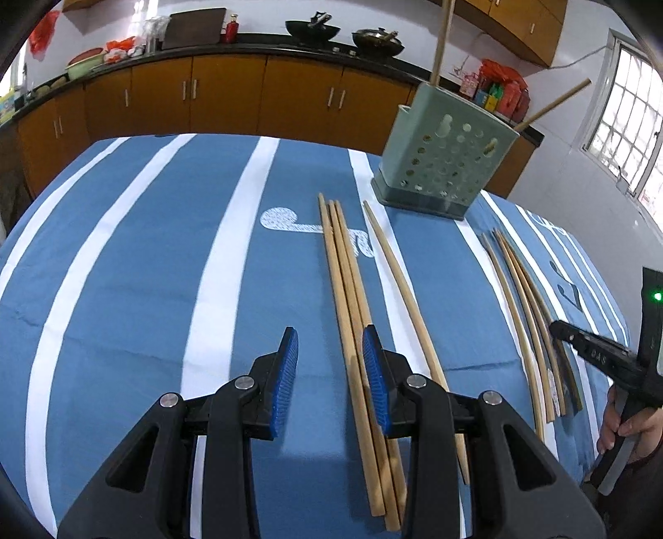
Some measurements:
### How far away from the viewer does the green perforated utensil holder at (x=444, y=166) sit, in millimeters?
Roughly 241 millimeters

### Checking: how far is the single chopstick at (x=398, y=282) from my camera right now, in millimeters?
Roughly 199 millimeters

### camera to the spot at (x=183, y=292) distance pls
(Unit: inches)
Roughly 5.9 inches

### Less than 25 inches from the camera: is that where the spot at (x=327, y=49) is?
No

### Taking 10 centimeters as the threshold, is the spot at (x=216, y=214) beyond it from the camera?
Yes

